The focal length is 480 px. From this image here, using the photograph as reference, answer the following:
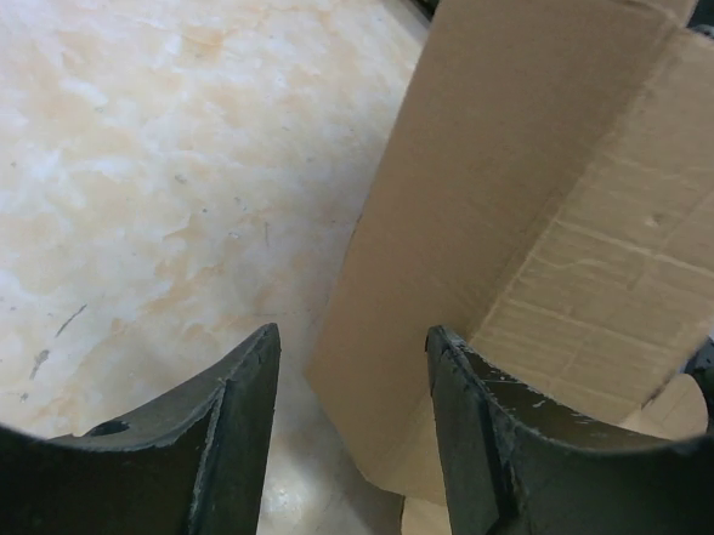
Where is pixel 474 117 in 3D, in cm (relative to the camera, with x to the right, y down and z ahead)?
(3.4, -4.4, 13.8)

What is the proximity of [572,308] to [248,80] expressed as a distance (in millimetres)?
310

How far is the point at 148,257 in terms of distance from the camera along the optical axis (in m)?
0.249

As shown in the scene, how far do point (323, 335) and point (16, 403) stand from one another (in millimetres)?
127

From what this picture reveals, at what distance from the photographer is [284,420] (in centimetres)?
24.2

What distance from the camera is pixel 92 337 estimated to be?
215 millimetres

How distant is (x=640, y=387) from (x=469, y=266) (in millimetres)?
75

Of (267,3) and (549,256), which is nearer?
(549,256)

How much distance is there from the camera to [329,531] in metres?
0.225

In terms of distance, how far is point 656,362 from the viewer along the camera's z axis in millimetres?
154

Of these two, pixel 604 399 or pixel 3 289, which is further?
pixel 3 289

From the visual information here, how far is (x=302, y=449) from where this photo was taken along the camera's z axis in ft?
0.784

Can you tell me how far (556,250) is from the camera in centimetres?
13.2

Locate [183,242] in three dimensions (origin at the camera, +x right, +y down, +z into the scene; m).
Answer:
(-0.097, -0.014, 0.265)

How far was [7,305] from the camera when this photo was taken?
0.204m

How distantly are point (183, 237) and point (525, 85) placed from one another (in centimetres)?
20.2

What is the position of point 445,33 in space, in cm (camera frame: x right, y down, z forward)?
(2.6, -7.0, 14.1)

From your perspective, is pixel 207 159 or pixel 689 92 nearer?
pixel 689 92

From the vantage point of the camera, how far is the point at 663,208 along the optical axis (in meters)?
0.127

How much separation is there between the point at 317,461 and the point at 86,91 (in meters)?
0.253

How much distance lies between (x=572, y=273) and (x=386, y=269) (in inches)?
2.45

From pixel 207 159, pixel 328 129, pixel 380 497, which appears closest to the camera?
pixel 380 497

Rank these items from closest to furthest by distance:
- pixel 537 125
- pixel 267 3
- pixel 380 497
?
pixel 537 125, pixel 380 497, pixel 267 3
